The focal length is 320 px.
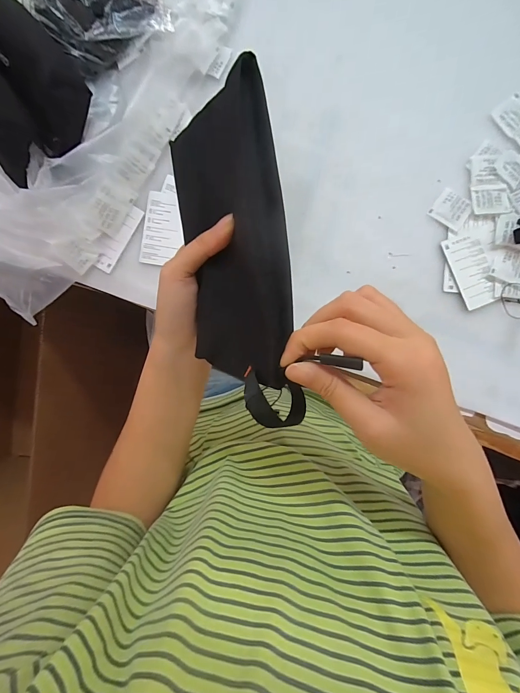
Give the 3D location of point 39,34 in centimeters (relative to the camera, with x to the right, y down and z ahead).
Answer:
(-22.5, -31.9, 33.1)

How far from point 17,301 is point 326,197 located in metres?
0.390

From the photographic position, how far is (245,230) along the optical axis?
0.207m

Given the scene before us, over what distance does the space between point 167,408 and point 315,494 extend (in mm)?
141

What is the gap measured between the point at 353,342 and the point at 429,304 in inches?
10.99

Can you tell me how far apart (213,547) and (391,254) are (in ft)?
1.188

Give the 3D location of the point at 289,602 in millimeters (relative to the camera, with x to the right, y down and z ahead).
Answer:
(18, 152, 192)

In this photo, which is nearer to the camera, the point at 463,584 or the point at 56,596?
the point at 56,596

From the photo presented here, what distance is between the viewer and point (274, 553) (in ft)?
0.710

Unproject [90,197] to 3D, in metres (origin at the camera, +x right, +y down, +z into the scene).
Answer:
(-0.198, -0.174, 0.378)

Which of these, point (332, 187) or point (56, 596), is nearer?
point (56, 596)

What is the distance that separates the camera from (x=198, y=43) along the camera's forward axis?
1.230 ft

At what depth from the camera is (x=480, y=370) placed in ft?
1.310

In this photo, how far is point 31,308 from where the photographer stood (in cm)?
38.7

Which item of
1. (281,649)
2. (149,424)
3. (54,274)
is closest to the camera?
(281,649)

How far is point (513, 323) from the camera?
391 mm

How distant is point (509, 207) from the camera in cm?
38.5

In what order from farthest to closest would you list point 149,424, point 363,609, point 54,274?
point 54,274 > point 149,424 > point 363,609

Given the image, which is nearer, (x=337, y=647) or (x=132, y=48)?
(x=337, y=647)

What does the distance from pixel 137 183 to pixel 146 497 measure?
0.353 meters

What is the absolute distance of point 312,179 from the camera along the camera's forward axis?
407mm

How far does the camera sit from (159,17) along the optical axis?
365mm

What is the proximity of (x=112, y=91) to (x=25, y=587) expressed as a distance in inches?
19.32
